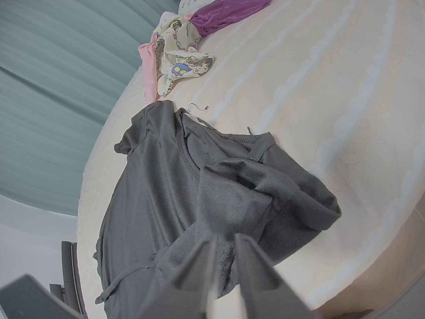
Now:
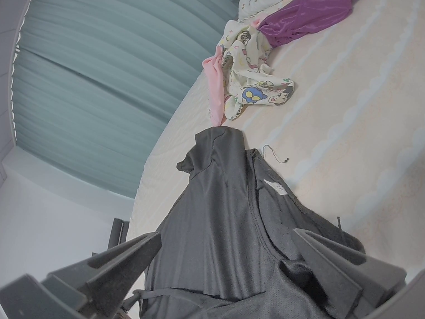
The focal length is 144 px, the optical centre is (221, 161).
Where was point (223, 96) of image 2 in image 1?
[155, 75]
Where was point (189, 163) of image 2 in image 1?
[126, 143]
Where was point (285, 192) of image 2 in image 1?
[206, 127]
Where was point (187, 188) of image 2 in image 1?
[126, 166]
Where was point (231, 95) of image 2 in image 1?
[163, 74]
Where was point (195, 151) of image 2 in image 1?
[131, 131]
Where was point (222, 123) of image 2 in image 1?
[156, 100]
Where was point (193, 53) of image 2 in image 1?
[133, 52]
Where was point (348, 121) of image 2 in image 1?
[250, 70]
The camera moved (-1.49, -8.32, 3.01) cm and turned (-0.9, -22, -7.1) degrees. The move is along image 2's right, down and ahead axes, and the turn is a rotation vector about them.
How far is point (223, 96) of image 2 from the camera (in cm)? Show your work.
In image 1: (155, 75)
Lens distortion: too large to triangulate
Depth by eye ≈ 30.7 cm
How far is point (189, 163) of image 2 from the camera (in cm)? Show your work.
In image 1: (126, 143)
Lens distortion: too large to triangulate
Depth by eye ≈ 37.8 cm
